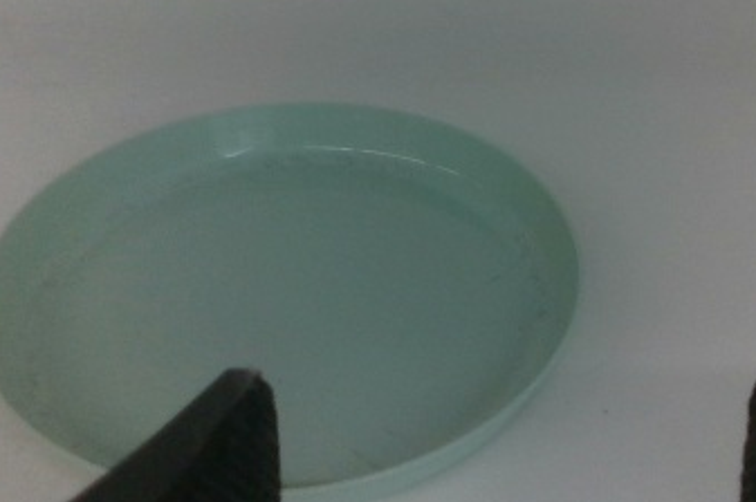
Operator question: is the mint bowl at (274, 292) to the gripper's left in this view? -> yep
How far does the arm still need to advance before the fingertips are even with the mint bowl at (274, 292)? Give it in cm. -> 20.2cm
